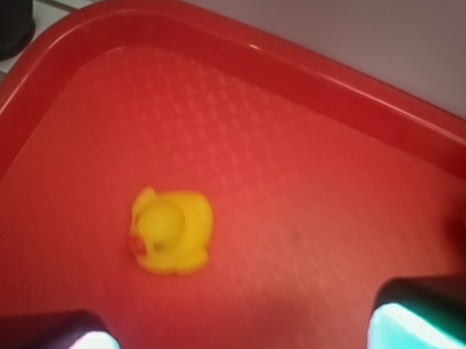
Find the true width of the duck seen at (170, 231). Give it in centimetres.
About 2.9 centimetres.
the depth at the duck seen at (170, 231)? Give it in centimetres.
About 12.2 centimetres.
